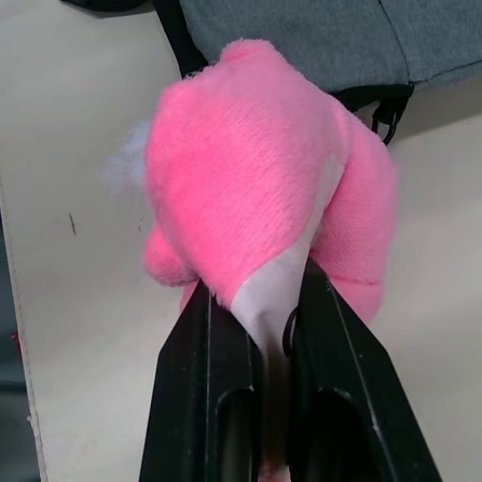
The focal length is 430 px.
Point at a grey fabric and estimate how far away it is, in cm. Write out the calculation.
Position in the image: (319, 13)
Edge pixels: (189, 27), (390, 27)
Span in pixels = 390 - 189 = 201 px
Real span ≈ 8.5 cm
Distance from the camera = focal length × real span / span in pixels = 430 × 8.5 / 201 = 18.2 cm
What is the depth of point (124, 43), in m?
0.221
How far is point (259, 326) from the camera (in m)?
0.065
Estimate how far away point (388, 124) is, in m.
0.174
